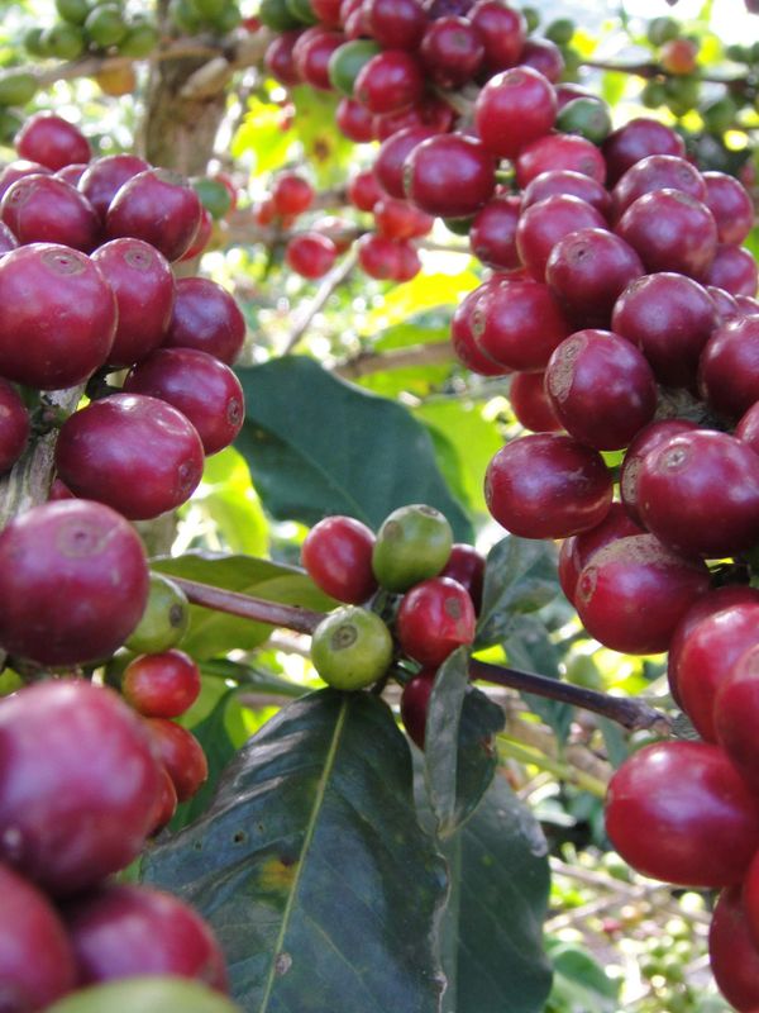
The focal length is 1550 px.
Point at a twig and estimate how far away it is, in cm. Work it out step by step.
Location: (320, 299)
Opposite edges: (281, 353), (354, 250)
Size in the image = √((354 - 281)² + (353 - 250)²) = 126 px
Real size ≈ 3.6 cm
Depth = focal length · real size / size in the image = 1550 · 3.6 / 126 = 44.3 cm
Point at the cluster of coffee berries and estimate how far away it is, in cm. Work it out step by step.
Location: (399, 595)
Opposite edges: (394, 512), (419, 745)
Size in the image = √((419 - 394)² + (745 - 512)²) = 234 px
Real size ≈ 3.3 cm
Depth = focal length · real size / size in the image = 1550 · 3.3 / 234 = 21.9 cm
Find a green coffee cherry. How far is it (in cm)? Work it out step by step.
Location: (351, 648)
Opposite edges: (340, 688), (361, 608)
Size in the image = √((361 - 340)² + (688 - 608)²) = 83 px
Real size ≈ 1.1 cm
Depth = focal length · real size / size in the image = 1550 · 1.1 / 83 = 20.5 cm
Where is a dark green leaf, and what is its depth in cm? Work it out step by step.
Location: (337, 450)
Opposite edges: (246, 402), (471, 526)
Size in the image = √((471 - 246)² + (526 - 402)²) = 257 px
Real size ≈ 4.7 cm
Depth = focal length · real size / size in the image = 1550 · 4.7 / 257 = 28.3 cm
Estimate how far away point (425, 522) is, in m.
0.222
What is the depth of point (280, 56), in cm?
34.7
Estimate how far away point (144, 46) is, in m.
0.324
